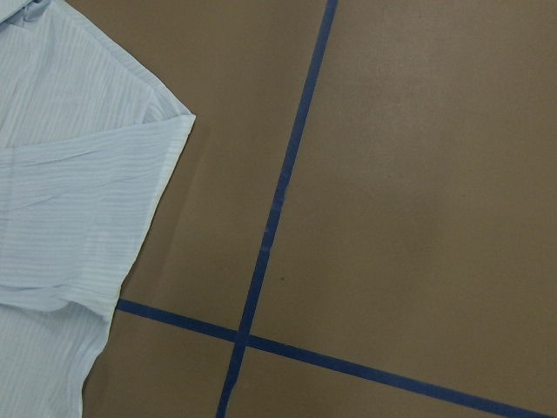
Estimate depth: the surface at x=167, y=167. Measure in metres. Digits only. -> 0.37
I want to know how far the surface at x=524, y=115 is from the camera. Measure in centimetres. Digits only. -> 36
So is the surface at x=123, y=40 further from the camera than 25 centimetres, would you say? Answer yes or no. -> Yes.
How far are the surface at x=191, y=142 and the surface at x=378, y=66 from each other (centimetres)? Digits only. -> 19
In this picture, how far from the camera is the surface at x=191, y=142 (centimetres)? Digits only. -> 37
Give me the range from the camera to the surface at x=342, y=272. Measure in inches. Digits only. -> 14
